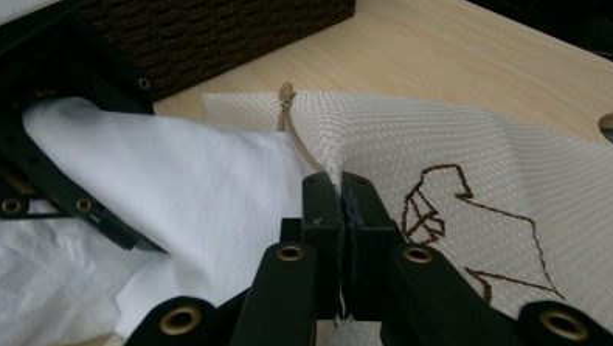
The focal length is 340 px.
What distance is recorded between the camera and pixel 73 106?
135 mm

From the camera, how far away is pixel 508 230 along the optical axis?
0.610ft

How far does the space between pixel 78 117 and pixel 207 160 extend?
5.8 centimetres

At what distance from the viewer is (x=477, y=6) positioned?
402 millimetres

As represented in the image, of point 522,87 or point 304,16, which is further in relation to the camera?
point 304,16

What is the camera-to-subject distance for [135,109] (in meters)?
0.152

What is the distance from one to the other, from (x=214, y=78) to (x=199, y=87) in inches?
0.76

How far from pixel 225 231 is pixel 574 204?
0.722 ft

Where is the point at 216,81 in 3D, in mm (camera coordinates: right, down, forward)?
(-91, -92, 337)

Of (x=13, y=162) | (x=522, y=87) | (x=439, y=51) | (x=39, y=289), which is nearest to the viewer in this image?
(x=13, y=162)

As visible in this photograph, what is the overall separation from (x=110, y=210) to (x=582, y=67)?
1.345 feet

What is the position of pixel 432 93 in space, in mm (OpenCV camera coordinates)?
(114, -72, 308)

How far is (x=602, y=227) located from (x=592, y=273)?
36 mm

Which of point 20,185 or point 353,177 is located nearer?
point 353,177

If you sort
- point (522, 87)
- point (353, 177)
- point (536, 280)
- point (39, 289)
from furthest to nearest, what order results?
point (522, 87) > point (536, 280) > point (39, 289) > point (353, 177)

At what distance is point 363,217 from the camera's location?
7.8cm

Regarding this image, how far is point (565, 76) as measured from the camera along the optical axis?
1.043 ft

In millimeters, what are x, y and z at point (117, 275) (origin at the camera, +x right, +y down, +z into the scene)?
(-91, 49, 158)

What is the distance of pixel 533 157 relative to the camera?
0.229 m

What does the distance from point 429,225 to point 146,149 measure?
0.135 metres

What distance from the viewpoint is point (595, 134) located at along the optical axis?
27.2cm

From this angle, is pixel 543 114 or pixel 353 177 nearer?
pixel 353 177

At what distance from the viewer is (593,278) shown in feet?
0.614
